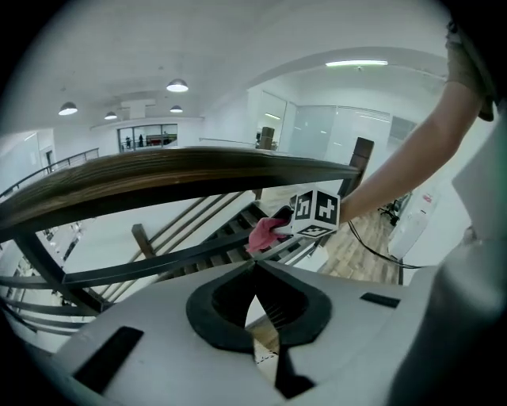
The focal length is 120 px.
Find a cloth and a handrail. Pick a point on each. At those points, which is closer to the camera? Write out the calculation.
Cloth: at (261, 237), depth ~ 34.0 cm
Handrail: at (150, 177), depth ~ 13.9 cm
Depths: 13.9 < 34.0
Closer to the camera: handrail
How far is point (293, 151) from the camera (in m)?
3.569
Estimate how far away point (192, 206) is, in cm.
172.7
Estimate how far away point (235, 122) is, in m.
2.882
